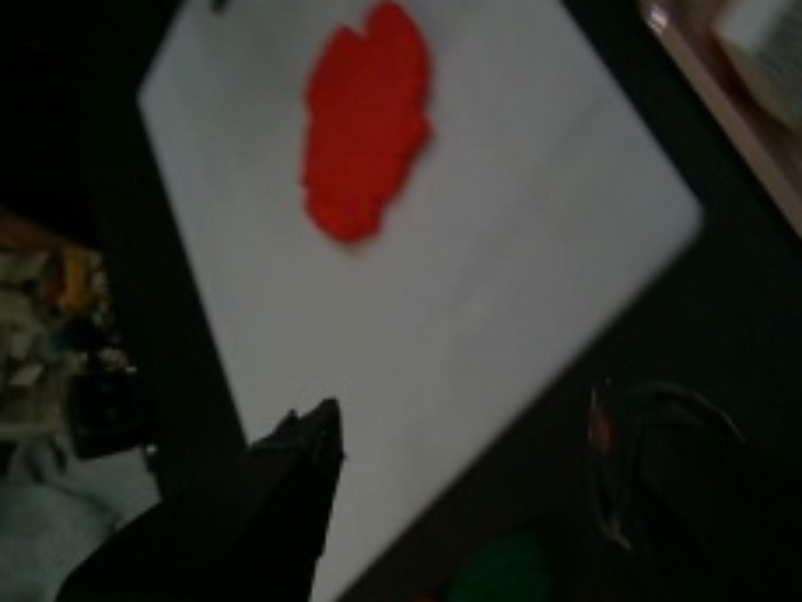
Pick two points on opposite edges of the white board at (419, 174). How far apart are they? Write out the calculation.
Real size ≈ 29.9 cm
Endpoints: (206, 320), (594, 56)
Size in pixels = √((594 - 206)² + (320 - 56)²) = 469 px
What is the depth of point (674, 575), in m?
0.11
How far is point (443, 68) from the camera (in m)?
0.31
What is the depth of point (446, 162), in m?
0.30
